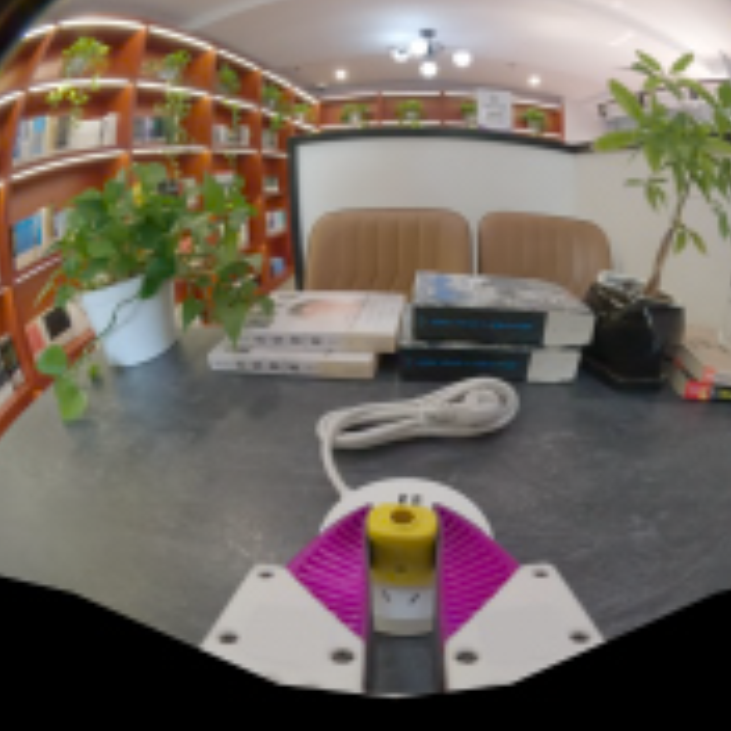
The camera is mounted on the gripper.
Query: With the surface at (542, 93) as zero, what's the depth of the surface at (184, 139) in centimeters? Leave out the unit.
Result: -145.6
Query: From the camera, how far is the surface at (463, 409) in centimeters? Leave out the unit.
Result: 28.2
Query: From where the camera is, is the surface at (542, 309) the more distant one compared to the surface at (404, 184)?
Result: no
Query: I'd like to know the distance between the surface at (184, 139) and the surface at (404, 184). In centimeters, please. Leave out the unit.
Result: 159.8
